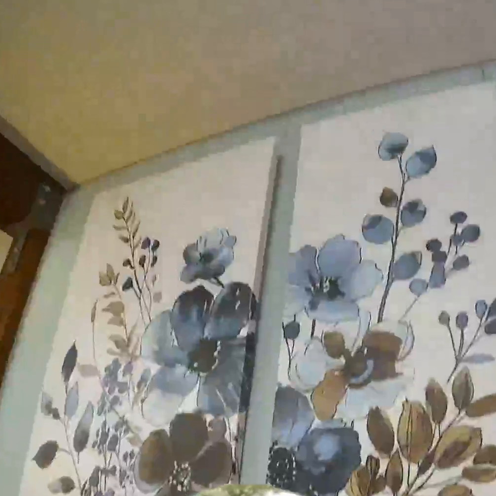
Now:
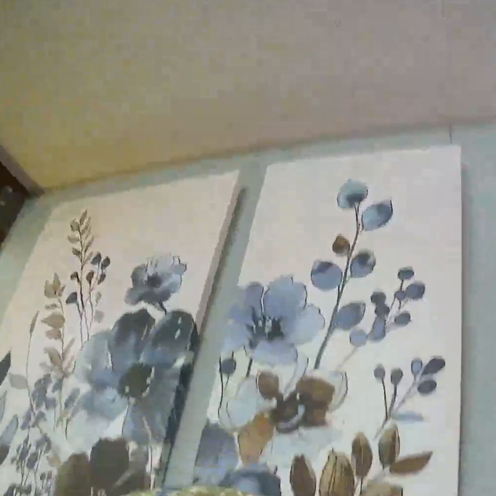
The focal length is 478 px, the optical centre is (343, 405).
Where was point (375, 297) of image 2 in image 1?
[430, 245]
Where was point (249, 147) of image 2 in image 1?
[281, 113]
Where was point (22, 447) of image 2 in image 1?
[101, 431]
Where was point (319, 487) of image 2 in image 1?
[397, 436]
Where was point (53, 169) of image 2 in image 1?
[87, 161]
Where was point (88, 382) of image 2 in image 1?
[157, 361]
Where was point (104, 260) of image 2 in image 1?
[153, 243]
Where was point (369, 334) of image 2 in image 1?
[429, 281]
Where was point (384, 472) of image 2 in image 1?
[460, 415]
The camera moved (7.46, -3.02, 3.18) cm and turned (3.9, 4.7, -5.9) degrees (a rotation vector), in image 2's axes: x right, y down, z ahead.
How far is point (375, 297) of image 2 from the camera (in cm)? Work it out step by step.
Same point in image 1: (430, 245)
Lens distortion: small
Without the rotation = (430, 245) rotated by (-3.9, -4.7, 5.9) degrees = (403, 290)
Shift in x = 403 - 375 = 28 px
Pixels from centre = 403 - 343 = 60 px
Depth = (focal length * move right - pixels from centre * move ahead) / shift = (478 * 7.46 - 60 * 3.18) / 28 = (3565.88 - 190.8) / 28 = 3375.08 / 28 = 120.5 cm
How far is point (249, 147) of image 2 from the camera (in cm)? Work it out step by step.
Same point in image 1: (281, 113)
Lens distortion: too large to triangulate
Depth by eye ≈ 166.5 cm
